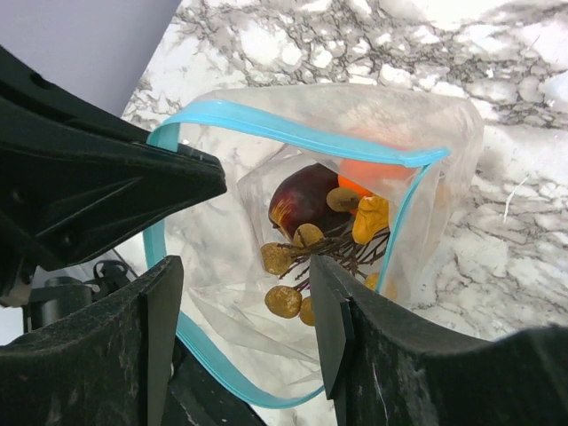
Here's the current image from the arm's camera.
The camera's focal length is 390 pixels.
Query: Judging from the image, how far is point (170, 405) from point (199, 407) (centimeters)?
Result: 4.3 centimeters
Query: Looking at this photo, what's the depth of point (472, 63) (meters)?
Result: 0.354 meters
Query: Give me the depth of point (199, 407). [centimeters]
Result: 42.7 centimeters
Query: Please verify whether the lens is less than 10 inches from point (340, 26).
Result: no
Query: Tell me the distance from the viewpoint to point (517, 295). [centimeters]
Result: 30.6 centimeters
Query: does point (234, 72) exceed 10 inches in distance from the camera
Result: yes
